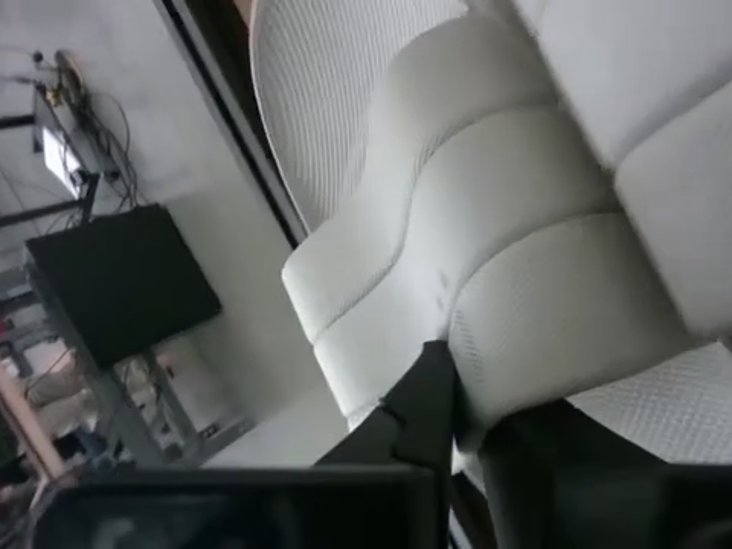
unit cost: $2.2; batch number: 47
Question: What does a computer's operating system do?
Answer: It manages the computer's hardware and lets other programs run on it.

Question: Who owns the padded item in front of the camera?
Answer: Can't tell from the photo.

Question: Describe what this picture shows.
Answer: A black gripper is pressed against a padded, light-coloured fabric object with stitched curves, with a pale wall, a dark panel, a lit screen and tangled cables in the blurry background.

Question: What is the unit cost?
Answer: The unit cost is $2.2.

Question: camera distance: pixel (x=52, y=60) less than the point at (x=536, y=275)? (Y/N)
Answer: N

